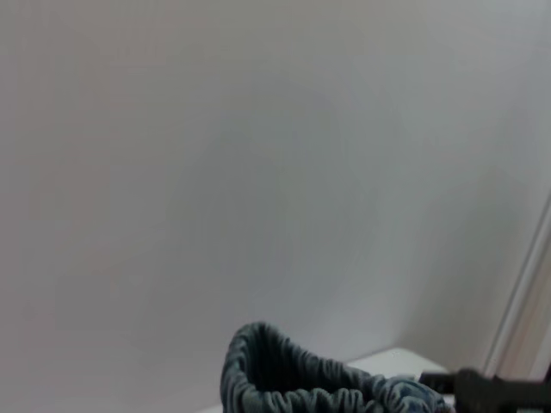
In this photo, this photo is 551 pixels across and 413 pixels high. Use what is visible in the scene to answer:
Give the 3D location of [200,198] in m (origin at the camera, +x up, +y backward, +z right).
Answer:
(0.009, -0.411, -0.054)

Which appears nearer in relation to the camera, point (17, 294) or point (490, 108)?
point (17, 294)

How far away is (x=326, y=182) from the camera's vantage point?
517 mm

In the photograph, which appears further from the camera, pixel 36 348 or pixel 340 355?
pixel 340 355

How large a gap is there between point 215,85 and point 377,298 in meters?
0.391

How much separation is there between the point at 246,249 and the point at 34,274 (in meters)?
0.184

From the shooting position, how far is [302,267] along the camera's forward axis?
21.30 inches

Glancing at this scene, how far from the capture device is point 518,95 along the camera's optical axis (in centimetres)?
72.7

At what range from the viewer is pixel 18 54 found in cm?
29.4

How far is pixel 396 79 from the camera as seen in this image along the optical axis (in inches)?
21.31

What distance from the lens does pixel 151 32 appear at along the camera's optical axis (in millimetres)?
344

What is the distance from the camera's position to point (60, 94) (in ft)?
1.038

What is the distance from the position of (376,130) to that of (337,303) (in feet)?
0.682

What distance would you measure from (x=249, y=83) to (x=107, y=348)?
0.231m

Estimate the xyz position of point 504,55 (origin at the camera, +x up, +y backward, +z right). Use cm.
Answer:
(19.3, -66.4, 29.5)

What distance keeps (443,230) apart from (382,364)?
0.199 meters

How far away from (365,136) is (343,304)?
8.22 inches

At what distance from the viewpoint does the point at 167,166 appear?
381mm

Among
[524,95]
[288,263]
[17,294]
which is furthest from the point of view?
[524,95]

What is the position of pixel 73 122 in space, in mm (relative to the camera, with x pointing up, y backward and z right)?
(54, -326, -120)

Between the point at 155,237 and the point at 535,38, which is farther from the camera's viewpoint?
the point at 535,38

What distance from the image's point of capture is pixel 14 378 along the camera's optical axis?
1.164 ft

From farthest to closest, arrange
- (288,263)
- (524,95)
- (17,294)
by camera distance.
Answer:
(524,95) → (288,263) → (17,294)
